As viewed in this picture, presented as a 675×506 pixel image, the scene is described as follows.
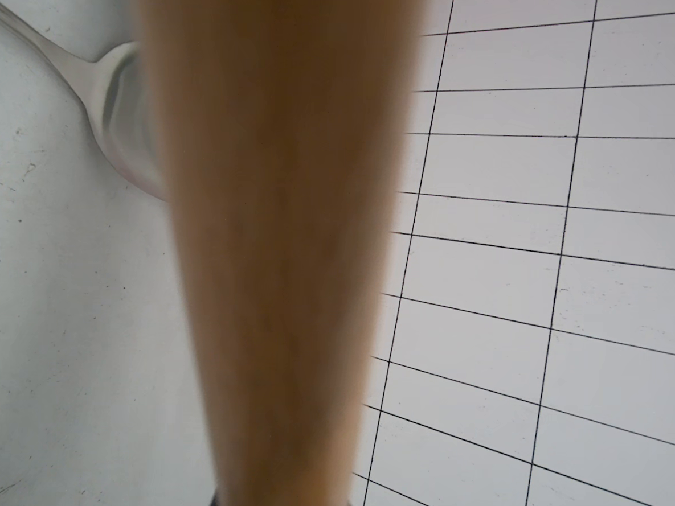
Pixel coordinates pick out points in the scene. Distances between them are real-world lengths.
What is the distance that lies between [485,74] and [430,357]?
13.60 inches

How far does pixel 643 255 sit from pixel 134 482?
1.743ft

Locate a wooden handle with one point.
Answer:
[279,208]

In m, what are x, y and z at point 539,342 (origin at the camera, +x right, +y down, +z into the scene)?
(0.217, 0.093, 0.463)

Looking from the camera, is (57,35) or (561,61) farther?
(561,61)

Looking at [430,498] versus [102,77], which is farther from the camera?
[430,498]

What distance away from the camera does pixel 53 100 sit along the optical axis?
7.25 inches

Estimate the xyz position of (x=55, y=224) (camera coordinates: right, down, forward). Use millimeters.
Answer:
(-159, -15, 193)

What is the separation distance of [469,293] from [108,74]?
429mm

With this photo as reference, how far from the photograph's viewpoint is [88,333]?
223 millimetres

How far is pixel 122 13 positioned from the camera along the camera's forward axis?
217mm

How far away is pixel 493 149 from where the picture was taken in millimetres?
513

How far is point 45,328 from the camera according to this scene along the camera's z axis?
0.642 feet

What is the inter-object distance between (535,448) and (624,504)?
0.257 feet

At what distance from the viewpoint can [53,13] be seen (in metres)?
0.18

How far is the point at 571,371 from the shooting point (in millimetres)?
450

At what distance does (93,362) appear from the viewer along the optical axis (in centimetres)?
23.0

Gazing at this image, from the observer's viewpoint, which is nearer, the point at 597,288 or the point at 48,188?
the point at 48,188
